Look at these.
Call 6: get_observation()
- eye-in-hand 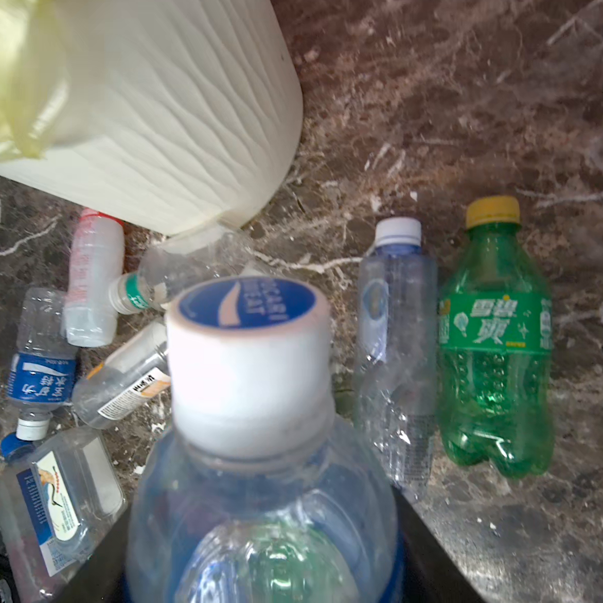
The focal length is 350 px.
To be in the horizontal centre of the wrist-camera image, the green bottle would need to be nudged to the left.
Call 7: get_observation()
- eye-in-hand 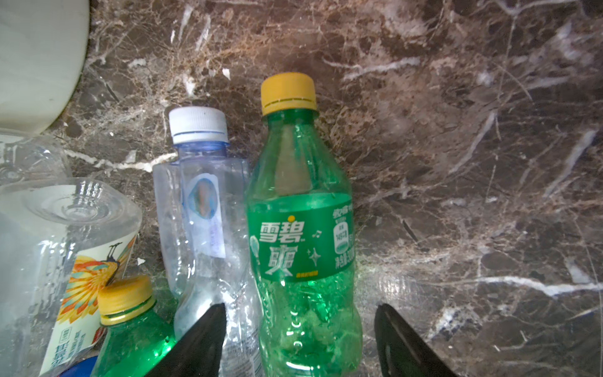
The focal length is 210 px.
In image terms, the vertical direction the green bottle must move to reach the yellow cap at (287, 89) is up.
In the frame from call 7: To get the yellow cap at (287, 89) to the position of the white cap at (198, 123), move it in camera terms 0.051 metres to the left, 0.012 metres down and 0.013 metres forward.
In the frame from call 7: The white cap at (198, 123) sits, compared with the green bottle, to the left in the photo.
